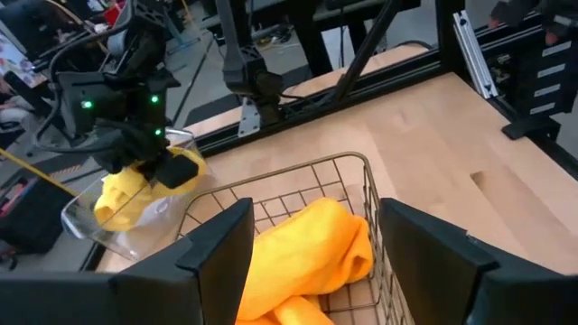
How far ahead of the fingertips is the yellow cloth at (312, 252), measured along the gripper's pointing direction? Answer: Around 15.3 centimeters forward.
Say whether the basket at (298, 180) is less than 85 centimeters from the pincer tips. Answer: yes
Up or down in the image to point at the yellow cloth at (312, 252)? Answer: Down, toward the yellow cloth at (312, 252).
